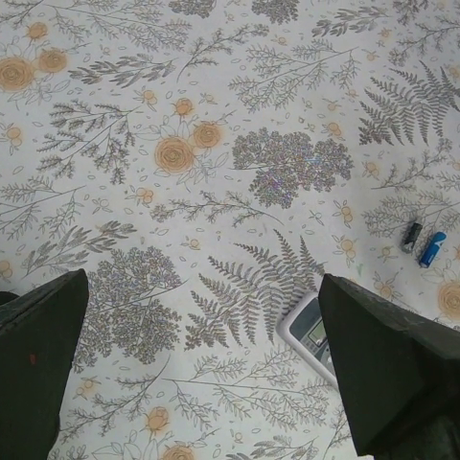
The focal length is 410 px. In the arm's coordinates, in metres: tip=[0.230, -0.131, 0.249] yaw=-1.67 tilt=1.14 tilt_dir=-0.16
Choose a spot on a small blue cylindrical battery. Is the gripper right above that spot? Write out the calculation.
Small blue cylindrical battery: pixel (438, 237)
Going straight down, the gripper lands at: (169, 322)
Error right in the picture ~ 0.276 m
Error up in the picture ~ 0.090 m
Picture right, in the arm's axes = (cos(yaw), sin(yaw)) = (cos(-1.67), sin(-1.67)) = (-0.099, -0.995)
Picture up, in the arm's axes = (-sin(yaw), cos(yaw)) = (0.995, -0.099)
Move = error right * picture right + error up * picture up = 0.276 * (-0.099, -0.995) + 0.090 * (0.995, -0.099) = (0.062, -0.284) m
Target = tip + move = (0.230, -0.131) + (0.062, -0.284) = (0.292, -0.415) m
Length of the move = sqrt(0.062**2 + (-0.284)**2) = 0.291 m
Lined up (within 0.02 m)? 0.291 >= 0.02, so no
